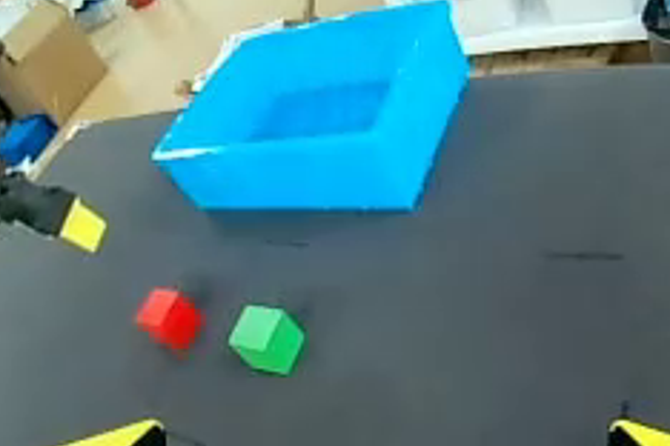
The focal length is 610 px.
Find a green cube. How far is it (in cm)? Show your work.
Pixel: (264, 338)
Endpoints: (236, 324), (300, 356)
Apparent span = sqrt((300 - 236)^2 + (356 - 324)^2) = 72 px
Actual span ≈ 4.4 cm
Distance from the camera = focal length * actual span / apparent span = 610 * 4.4 / 72 = 37.3 cm
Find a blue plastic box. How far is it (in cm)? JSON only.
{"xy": [322, 118], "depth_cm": 53.7}
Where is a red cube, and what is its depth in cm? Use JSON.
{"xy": [170, 318], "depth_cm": 40.2}
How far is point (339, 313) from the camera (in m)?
0.379
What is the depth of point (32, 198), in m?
0.312
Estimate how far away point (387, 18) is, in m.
0.484
